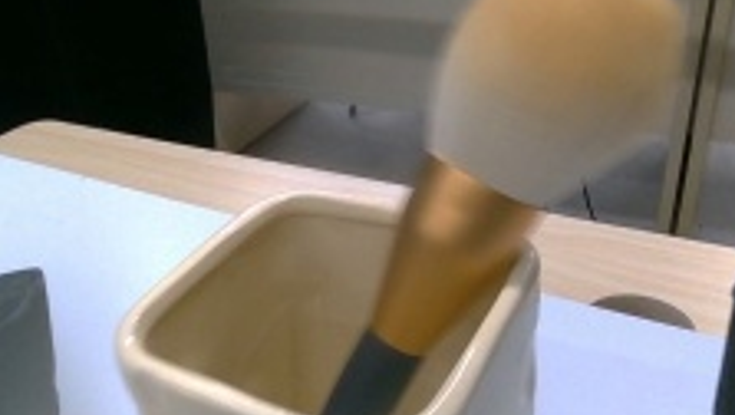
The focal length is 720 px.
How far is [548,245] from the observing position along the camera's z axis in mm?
394

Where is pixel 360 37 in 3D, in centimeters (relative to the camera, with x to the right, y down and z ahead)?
(-1.7, -36.5, 157.5)

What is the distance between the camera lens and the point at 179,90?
1.39m

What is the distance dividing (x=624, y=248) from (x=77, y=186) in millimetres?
343

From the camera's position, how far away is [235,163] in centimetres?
52.6

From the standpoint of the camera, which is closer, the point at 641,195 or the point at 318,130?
the point at 641,195

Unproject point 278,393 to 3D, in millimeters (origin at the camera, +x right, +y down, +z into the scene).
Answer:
(-28, 58, 220)

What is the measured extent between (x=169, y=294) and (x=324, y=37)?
1.50 metres

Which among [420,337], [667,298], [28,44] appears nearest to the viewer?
[420,337]

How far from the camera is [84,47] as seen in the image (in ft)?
4.70

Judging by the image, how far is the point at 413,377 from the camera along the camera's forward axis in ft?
0.57

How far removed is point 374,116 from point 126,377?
6.754 ft

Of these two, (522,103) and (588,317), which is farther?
(588,317)

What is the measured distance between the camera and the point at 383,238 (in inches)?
7.80

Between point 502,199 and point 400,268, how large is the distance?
2.9 centimetres

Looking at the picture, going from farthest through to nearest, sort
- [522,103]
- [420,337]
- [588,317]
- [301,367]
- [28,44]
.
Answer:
[28,44]
[588,317]
[301,367]
[420,337]
[522,103]

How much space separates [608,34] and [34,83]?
5.045 feet

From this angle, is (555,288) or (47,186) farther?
(47,186)

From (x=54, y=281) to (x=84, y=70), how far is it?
3.979ft

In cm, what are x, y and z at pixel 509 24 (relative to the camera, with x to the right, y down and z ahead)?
(2.7, -3.5, 14.3)

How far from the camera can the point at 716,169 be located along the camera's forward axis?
1.50 m

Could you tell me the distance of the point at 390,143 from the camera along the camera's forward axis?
202.7 centimetres

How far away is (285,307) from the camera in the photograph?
0.21 m
